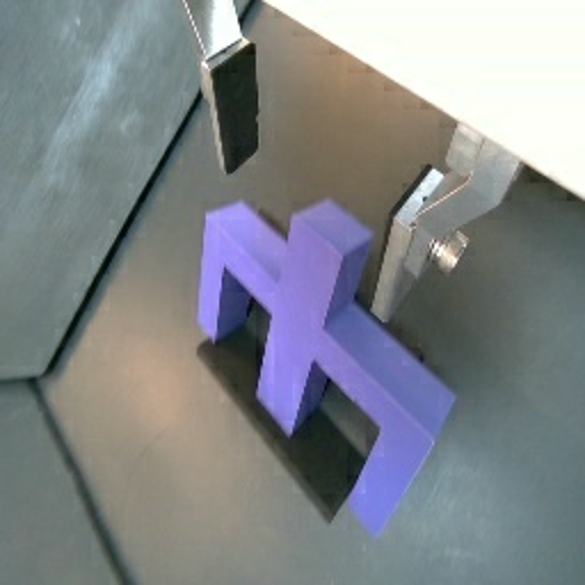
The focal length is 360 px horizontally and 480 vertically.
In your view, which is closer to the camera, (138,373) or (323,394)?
(323,394)

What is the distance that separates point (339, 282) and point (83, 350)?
0.915 feet

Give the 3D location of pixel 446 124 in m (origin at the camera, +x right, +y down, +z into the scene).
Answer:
(0.113, -0.088, 0.249)

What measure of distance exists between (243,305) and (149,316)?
10.6 centimetres

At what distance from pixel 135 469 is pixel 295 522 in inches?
5.55

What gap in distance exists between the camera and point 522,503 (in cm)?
19.4

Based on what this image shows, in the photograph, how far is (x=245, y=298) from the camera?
0.257 metres

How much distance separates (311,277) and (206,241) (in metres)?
0.083

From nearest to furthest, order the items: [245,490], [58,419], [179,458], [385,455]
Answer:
[385,455], [245,490], [179,458], [58,419]

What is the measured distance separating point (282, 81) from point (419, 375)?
22.6 centimetres

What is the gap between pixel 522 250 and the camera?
21.7 centimetres

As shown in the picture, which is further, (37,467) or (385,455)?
(37,467)

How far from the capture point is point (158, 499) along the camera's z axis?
278 mm

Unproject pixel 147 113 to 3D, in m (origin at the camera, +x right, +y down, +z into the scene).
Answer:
(-0.127, -0.123, 0.326)

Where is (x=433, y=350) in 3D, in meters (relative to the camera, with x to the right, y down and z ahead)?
(0.093, 0.028, 0.225)

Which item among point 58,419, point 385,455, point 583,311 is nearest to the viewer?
point 385,455

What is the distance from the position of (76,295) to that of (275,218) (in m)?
0.203

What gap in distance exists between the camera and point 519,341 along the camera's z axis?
209mm

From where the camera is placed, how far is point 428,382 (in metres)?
0.173

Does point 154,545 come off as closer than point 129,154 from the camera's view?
Yes

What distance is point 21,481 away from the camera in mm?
296

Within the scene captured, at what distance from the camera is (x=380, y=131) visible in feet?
0.873

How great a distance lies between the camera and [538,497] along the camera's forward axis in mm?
193
